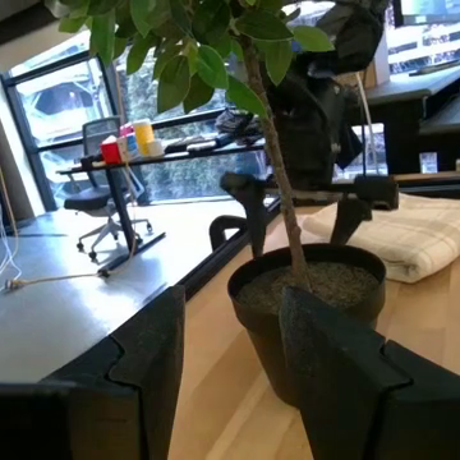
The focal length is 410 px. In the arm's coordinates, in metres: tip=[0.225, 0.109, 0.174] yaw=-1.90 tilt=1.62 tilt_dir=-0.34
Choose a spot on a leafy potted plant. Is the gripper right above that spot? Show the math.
Leafy potted plant: pixel (196, 31)
Where the gripper would land: below the picture
Offset right in the picture ≈ 0.007 m
Offset up in the picture ≈ 0.142 m
Picture right, in the arm's axes = (cos(yaw), sin(yaw)) = (cos(-1.90), sin(-1.90)) = (-0.323, -0.946)
Picture up, in the arm's axes = (-sin(yaw), cos(yaw)) = (0.946, -0.323)
Move = offset right · picture right + offset up · picture up = 0.007 · (-0.323, -0.946) + 0.142 · (0.946, -0.323) = (0.132, -0.052) m
New position = tip + move = (0.225, 0.109) + (0.132, -0.052) = (0.357, 0.057) m
Distance to move = √(0.132² + (-0.052)²) = 0.142 m
Lined up (within 0.02 m)? 0.142 ≥ 0.02, so no
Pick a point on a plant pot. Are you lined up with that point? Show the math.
Plant pot: pixel (261, 321)
Where the gripper would land: below the picture
Offset right in the picture ≈ 0.015 m
Offset up in the picture ≈ 0.159 m
Picture right, in the arm's axes = (cos(yaw), sin(yaw)) = (cos(-1.90), sin(-1.90)) = (-0.323, -0.946)
Picture up, in the arm's axes = (-sin(yaw), cos(yaw)) = (0.946, -0.323)
Move = offset right · picture right + offset up · picture up = 0.015 · (-0.323, -0.946) + 0.159 · (0.946, -0.323) = (0.146, -0.066) m
New position = tip + move = (0.225, 0.109) + (0.146, -0.066) = (0.371, 0.043) m
Distance to move = √(0.146² + (-0.066)²) = 0.160 m
Lined up (within 0.02 m)? 0.160 ≥ 0.02, so no
